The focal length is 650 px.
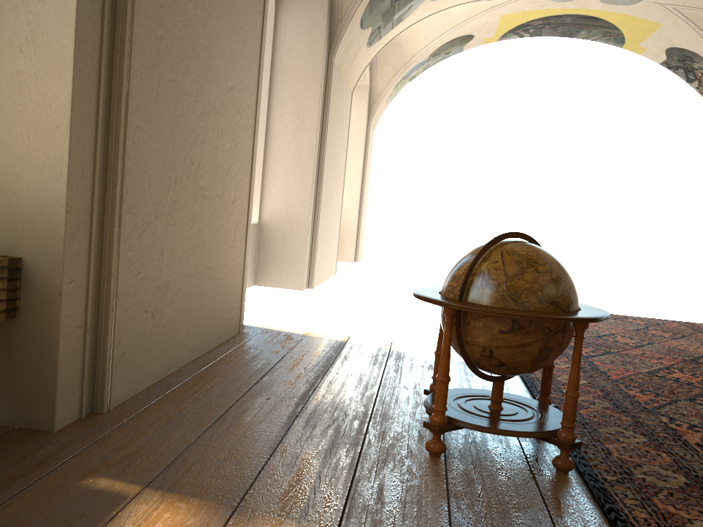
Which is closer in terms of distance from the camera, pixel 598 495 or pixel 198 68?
pixel 598 495

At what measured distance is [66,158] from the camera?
3.73m

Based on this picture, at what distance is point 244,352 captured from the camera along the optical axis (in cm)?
637

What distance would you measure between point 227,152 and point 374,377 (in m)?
2.58

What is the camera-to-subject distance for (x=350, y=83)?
46.5 feet

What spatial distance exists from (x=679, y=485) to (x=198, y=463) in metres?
2.84

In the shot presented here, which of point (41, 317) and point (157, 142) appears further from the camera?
point (157, 142)

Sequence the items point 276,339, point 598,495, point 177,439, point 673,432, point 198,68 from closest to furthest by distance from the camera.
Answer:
point 598,495 < point 177,439 < point 673,432 < point 198,68 < point 276,339

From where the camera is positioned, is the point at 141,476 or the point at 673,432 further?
the point at 673,432

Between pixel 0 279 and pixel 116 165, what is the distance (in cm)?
100

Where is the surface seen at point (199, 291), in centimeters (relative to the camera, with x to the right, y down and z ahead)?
(-139, 26, 590)

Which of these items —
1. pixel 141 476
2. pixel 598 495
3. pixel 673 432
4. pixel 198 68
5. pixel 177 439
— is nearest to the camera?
pixel 141 476

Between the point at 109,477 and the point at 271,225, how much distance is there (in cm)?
852

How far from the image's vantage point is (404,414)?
4.86 metres

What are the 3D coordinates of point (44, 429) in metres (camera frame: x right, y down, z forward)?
(-1.84, 1.00, 3.86)

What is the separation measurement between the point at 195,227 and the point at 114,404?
1.79 metres

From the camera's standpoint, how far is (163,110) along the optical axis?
4.75 metres

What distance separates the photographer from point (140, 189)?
4485 millimetres

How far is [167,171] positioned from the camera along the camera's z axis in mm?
4918

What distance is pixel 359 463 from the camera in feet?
12.5

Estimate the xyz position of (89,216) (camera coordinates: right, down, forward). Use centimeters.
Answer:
(-163, -29, 402)

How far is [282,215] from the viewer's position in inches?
457

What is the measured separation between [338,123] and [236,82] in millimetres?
6978
